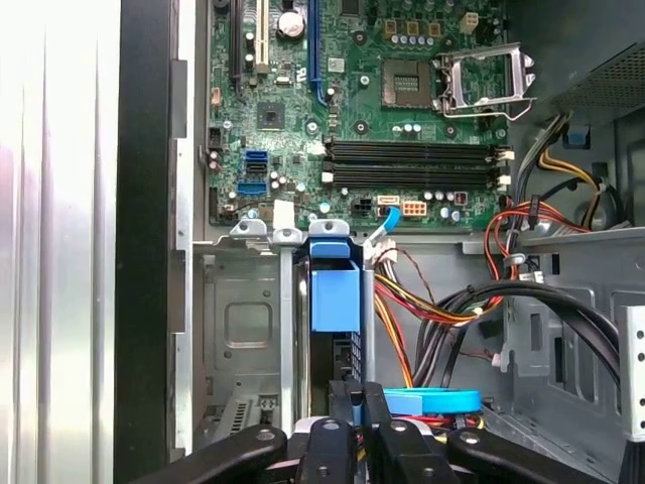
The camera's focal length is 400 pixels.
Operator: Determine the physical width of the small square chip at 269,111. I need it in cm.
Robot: 2.1 centimetres
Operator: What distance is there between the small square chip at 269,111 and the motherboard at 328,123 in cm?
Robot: 4.7 centimetres
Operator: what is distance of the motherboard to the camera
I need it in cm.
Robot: 31.9 centimetres
